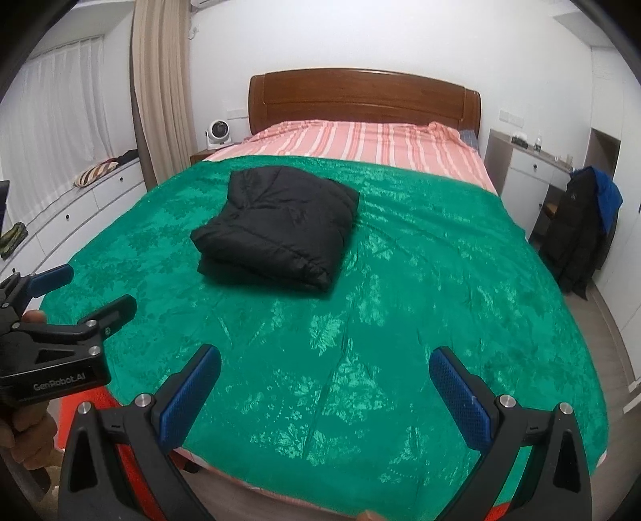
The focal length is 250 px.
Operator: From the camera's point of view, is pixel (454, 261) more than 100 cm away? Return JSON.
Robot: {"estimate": false}
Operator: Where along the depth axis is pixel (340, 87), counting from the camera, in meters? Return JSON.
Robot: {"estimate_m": 1.486}
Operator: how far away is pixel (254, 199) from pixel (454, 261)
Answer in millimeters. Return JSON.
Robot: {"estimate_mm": 442}
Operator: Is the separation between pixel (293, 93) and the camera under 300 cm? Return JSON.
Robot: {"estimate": true}
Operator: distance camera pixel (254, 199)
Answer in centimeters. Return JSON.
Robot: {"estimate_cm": 40.2}
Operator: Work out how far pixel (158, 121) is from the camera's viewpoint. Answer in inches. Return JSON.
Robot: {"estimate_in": 61.8}
